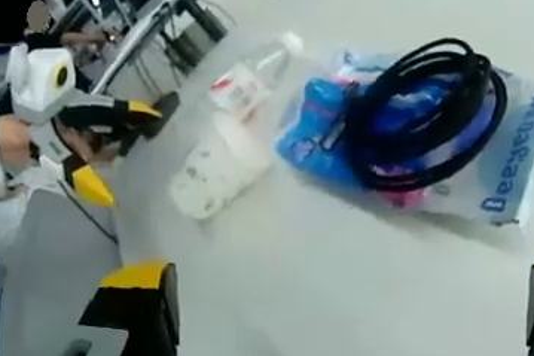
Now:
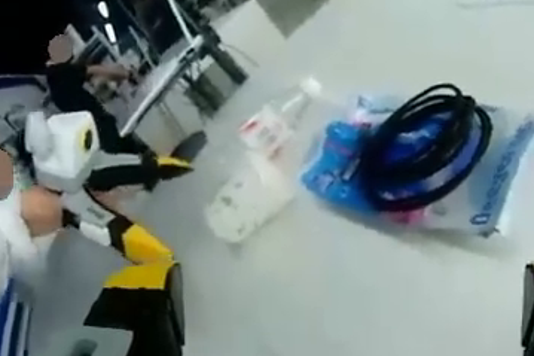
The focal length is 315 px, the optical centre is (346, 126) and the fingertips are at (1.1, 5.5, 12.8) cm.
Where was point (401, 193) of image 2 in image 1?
[396, 169]
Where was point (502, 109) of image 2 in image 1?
[514, 74]
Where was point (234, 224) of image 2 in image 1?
[201, 199]
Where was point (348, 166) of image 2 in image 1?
[331, 131]
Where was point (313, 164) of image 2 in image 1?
[290, 129]
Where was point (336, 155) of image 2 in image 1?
[317, 118]
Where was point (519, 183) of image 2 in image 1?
out of view
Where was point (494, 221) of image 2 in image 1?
[513, 210]
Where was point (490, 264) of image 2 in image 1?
[500, 256]
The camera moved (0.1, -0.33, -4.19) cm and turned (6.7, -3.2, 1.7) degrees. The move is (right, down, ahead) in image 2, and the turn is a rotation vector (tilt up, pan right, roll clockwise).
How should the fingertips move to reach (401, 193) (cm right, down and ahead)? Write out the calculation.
Match in image 1: (396, 169)
Lens distortion: small
Without the rotation = (396, 169) rotated by (-6.7, 3.2, -1.7) degrees = (417, 206)
Parallax in x = 417 - 401 = 16 px
Pixels from centre = 417 - 346 = 71 px
Depth = (focal length * move right - pixels from centre * move ahead) / parallax = (315 * 0.1 - 71 * (-4.19)) / 16 = (31.5 - (-297.49)) / 16 = 328.99 / 16 = 20.6 cm
Right of the camera: about 3.7 cm
Down from the camera: about 4.5 cm
From the fingertips = (right, down, depth) - fingertips = (3.7, 4.5, 20.6) - (1.1, 5.5, 12.8) = (2.6, -1.0, 7.8) cm
Between the fingers? no
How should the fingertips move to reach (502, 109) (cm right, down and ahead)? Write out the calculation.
Match in image 1: (514, 74)
Lens distortion: too large to triangulate
Depth: about 24.1 cm
Right of the camera: about 13.0 cm
Down from the camera: about -1.4 cm
From the fingertips = (right, down, depth) - fingertips = (13.0, -1.4, 24.1) - (1.1, 5.5, 12.8) = (11.9, -6.9, 11.3) cm
Between the fingers? no
